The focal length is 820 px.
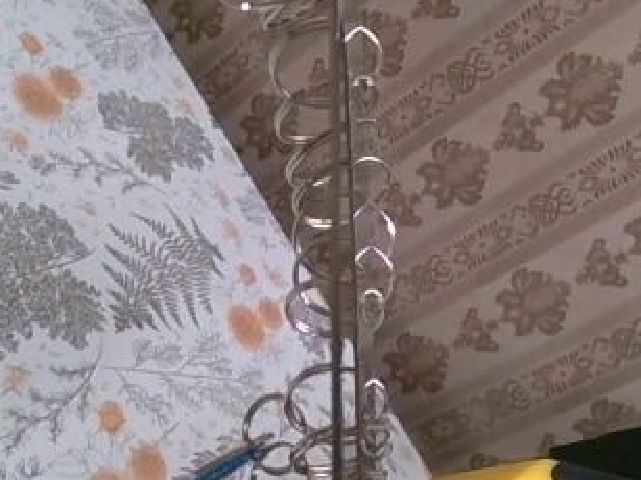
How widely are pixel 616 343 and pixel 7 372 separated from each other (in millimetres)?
521

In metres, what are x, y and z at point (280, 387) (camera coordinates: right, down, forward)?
(-0.032, 0.120, 0.660)

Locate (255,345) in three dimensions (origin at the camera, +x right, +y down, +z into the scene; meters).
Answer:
(-0.053, 0.086, 0.662)

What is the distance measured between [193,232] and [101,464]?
0.787 feet

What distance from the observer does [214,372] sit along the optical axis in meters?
0.606

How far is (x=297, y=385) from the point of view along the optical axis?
641 mm

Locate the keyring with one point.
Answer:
(339, 291)

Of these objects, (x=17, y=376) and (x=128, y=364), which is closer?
(x=17, y=376)

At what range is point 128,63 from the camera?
73.2cm

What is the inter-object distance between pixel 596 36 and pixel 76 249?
458 mm

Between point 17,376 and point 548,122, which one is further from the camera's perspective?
point 548,122

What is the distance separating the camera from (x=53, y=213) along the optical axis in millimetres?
562

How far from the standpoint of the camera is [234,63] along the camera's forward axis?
2.757 ft

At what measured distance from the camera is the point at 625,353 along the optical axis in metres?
0.730

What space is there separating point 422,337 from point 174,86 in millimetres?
341

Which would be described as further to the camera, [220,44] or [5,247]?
[220,44]

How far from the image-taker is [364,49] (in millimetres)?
770

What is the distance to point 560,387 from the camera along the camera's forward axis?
760 mm
